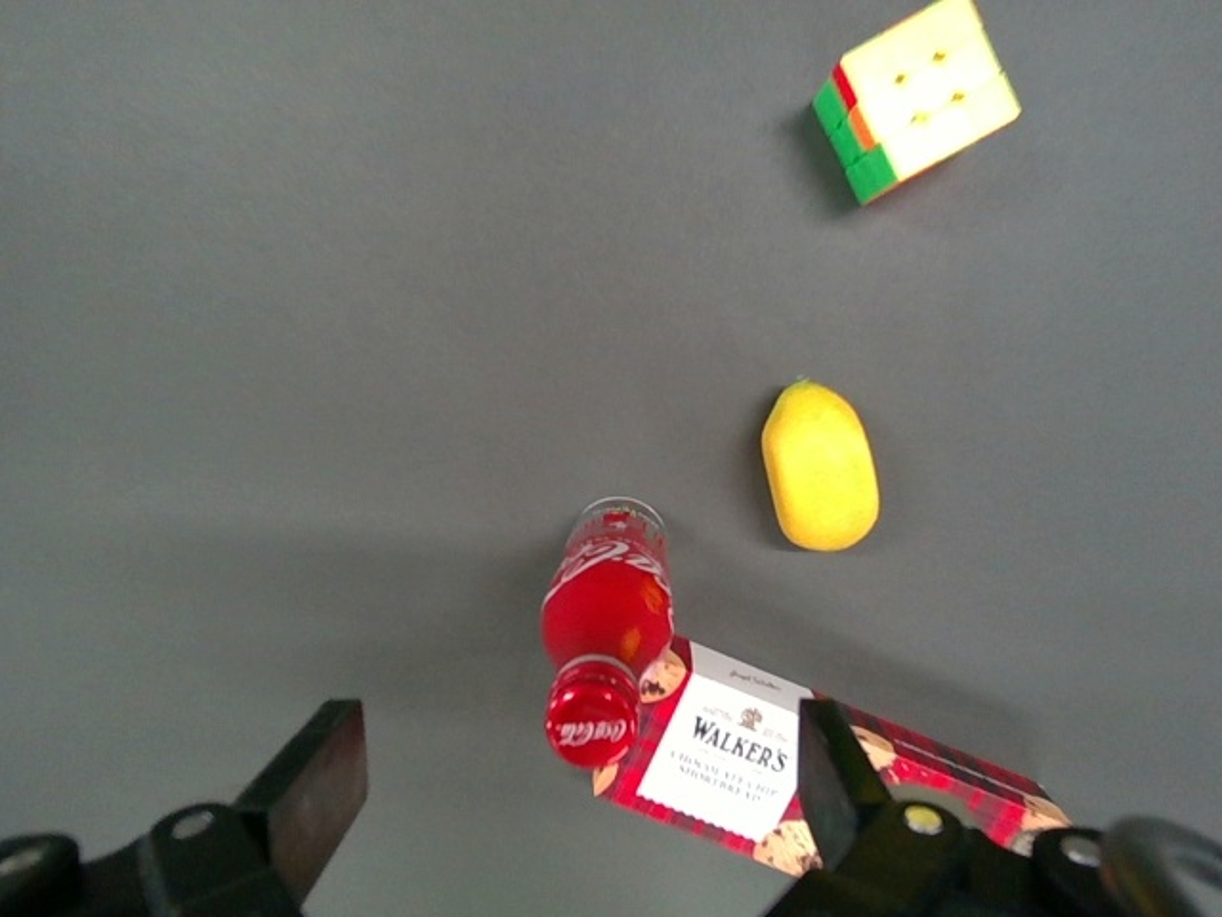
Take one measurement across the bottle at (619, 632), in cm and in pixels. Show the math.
True size ≈ 5.0 cm
Edge pixels: (543, 632), (673, 632)
Size in pixels = 673 - 543 = 130 px
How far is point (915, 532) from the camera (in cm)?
39.1
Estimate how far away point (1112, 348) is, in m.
0.373
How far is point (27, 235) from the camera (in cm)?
37.2
